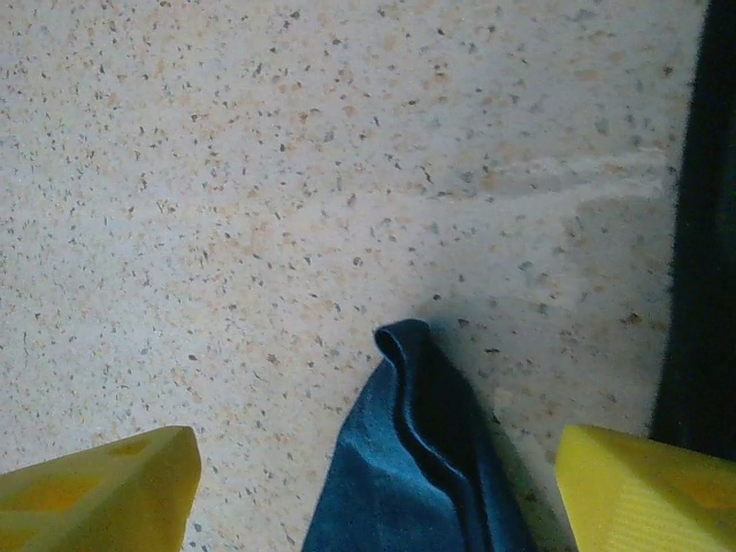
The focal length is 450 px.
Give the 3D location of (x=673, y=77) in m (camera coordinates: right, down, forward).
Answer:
(0.065, -0.044, 0.096)

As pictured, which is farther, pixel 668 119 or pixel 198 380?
pixel 198 380

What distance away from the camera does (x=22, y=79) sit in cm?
21.2

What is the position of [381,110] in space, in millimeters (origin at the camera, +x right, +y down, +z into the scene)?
(3, -48, 128)

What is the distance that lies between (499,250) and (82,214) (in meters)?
0.183

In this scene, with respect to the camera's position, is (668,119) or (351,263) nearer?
(668,119)

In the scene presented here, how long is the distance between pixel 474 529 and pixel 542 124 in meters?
0.104

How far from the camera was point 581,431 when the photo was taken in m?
0.084

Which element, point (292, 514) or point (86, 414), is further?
point (86, 414)

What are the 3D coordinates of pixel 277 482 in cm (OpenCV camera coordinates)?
(-3.2, 7.1, 15.8)

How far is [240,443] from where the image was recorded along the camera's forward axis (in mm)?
165

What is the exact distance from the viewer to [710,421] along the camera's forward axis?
8.8cm

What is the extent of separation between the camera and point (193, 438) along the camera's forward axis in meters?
0.094

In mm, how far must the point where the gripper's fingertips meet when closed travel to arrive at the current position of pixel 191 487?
39

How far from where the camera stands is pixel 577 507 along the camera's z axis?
8.5 cm

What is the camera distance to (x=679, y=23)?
0.310 ft

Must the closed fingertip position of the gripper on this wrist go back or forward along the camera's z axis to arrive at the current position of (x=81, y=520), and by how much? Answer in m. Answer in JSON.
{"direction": "back", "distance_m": 0.034}

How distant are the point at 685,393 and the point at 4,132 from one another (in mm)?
298

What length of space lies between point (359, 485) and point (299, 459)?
0.028m

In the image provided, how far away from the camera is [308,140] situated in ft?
0.460

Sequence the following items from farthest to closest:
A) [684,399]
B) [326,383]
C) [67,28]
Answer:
[67,28] > [326,383] > [684,399]

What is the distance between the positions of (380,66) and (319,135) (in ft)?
0.088

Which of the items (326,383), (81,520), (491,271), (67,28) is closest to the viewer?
(81,520)

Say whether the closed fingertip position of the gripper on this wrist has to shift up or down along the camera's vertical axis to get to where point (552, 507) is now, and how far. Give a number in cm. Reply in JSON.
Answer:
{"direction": "down", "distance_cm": 2.4}

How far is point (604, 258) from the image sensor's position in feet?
0.344

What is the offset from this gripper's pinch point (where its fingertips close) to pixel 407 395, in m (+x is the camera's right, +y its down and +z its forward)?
(0.009, -0.005, 0.024)
